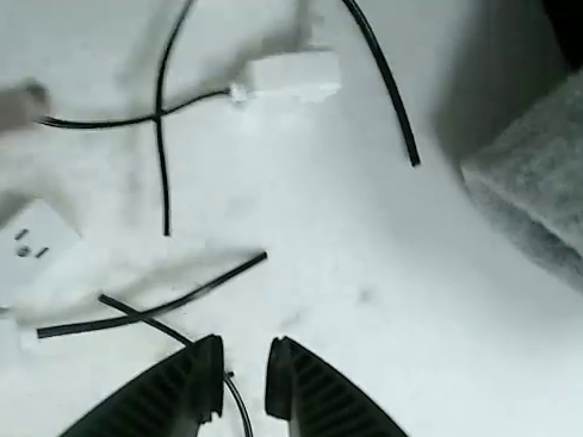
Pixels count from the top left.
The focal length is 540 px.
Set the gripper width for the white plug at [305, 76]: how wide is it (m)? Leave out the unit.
0.023
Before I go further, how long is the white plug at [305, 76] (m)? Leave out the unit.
0.057
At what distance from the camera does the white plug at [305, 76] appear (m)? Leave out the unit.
0.281
